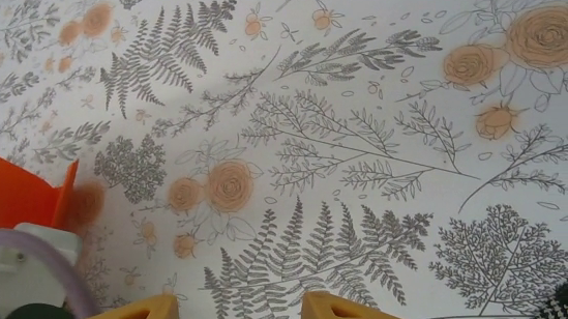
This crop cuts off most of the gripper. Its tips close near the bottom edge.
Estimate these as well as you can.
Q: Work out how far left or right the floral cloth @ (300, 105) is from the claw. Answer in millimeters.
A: right 44 millimeters
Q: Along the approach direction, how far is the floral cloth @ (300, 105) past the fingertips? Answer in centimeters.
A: 21.3 centimeters
